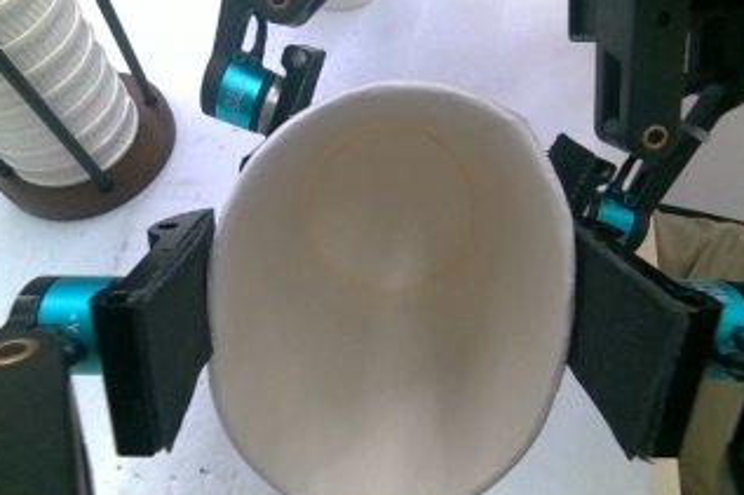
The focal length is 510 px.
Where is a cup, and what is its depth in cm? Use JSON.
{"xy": [393, 266], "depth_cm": 14.7}
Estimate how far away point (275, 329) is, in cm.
11.3
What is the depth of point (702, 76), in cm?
11.0
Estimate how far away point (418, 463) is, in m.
0.098
